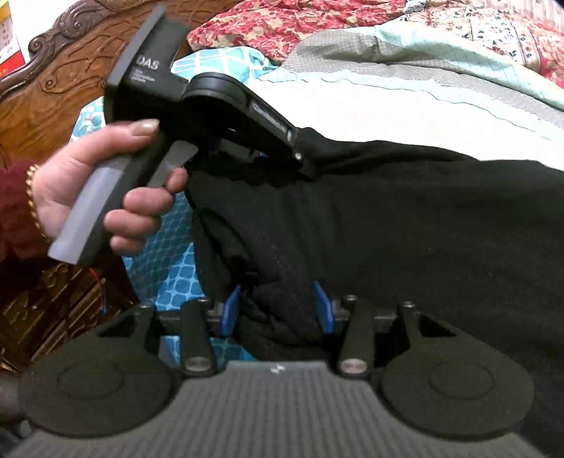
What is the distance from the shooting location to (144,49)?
0.11 metres

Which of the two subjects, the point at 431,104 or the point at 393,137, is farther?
the point at 431,104

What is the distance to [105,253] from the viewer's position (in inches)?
5.63

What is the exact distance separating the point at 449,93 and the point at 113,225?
49.0 centimetres

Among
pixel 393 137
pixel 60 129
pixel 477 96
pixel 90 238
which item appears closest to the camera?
pixel 90 238

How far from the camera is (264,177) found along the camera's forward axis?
0.618 feet

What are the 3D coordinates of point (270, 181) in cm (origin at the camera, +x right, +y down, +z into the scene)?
(-0.4, -3.3, 18.8)

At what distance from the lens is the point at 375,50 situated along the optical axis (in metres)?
0.51

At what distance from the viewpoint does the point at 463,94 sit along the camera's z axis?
31.9cm

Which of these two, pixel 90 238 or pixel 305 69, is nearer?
pixel 90 238

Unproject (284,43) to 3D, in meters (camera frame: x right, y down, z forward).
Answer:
(0.024, -0.545, 0.643)

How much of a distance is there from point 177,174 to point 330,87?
0.39 m

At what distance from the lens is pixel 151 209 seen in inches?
5.95

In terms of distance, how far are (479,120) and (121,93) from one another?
400mm

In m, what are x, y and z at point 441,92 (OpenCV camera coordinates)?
(0.281, -0.229, 0.339)

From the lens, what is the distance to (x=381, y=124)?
28.3cm

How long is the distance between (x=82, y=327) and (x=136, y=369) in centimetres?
58.3

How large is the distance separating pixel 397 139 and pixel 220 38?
72.6cm

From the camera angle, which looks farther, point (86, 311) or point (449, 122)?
point (86, 311)

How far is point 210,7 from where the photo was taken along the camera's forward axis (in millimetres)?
759

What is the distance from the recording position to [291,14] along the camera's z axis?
2.176 feet

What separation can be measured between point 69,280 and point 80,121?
406mm

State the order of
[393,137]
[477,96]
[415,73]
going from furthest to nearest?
1. [415,73]
2. [477,96]
3. [393,137]
